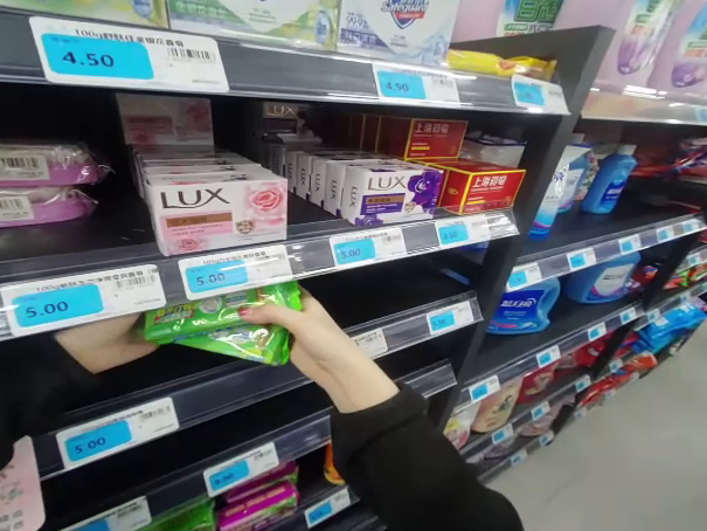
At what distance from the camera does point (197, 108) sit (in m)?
0.382

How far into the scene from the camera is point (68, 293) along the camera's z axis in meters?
0.229

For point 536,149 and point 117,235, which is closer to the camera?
point 117,235

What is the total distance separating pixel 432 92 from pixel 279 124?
0.881 feet

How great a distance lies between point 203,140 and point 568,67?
0.394 m

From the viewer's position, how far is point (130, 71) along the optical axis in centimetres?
16.6

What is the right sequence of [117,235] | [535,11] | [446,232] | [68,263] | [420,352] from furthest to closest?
[420,352] > [535,11] > [446,232] > [117,235] > [68,263]

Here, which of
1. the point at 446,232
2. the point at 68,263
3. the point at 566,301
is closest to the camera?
the point at 68,263

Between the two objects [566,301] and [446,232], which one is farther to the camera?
[566,301]

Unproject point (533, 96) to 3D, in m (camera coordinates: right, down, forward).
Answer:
(0.167, -0.208, 0.333)

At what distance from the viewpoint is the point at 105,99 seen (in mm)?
341

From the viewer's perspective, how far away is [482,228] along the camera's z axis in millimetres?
420

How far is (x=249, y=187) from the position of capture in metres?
0.256

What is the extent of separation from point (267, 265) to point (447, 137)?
0.316 metres

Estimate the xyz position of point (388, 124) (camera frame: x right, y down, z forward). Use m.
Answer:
(0.043, -0.232, 0.446)

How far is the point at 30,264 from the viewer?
219 mm

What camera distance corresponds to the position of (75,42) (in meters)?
0.154

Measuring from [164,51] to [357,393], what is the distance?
301mm

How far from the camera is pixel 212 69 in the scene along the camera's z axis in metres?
0.186

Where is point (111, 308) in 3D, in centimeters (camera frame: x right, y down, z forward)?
(-15.6, 3.6, 24.2)

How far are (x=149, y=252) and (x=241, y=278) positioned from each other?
6.7cm

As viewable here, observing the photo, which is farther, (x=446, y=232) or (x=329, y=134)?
(x=329, y=134)

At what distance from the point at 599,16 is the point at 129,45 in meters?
0.485
